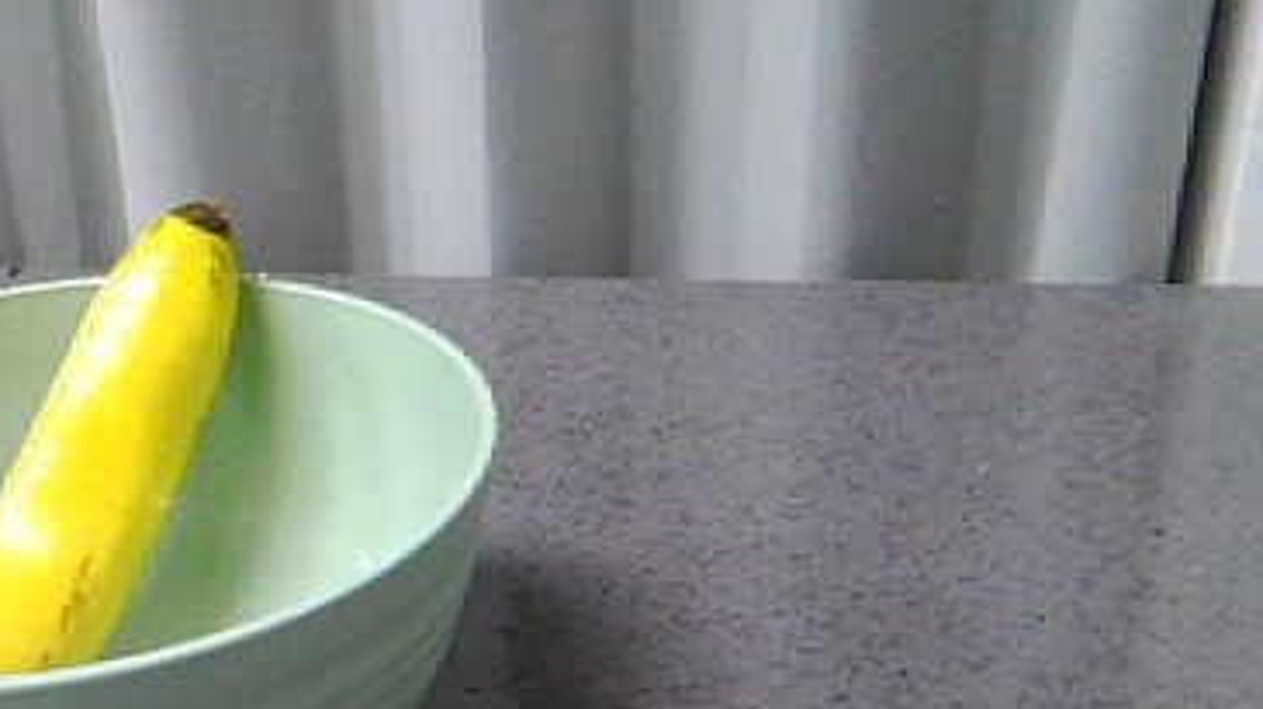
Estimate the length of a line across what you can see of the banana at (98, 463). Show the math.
Actual size ≈ 4.1 cm
Edges: (31, 428), (176, 503)
Size in the image = √((176 − 31)² + (503 − 428)²) = 163 px
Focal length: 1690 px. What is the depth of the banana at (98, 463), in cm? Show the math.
Depth = focal length × actual size ÷ size in the image = 1690 × 4.1 ÷ 163 = 42.5 cm
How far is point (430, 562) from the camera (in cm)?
33.3
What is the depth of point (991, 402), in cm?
58.1
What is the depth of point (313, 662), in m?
0.316
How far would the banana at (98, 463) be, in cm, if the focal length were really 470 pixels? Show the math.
Depth = focal length × actual size ÷ size in the image = 470 × 4.1 ÷ 163 = 11.8 cm
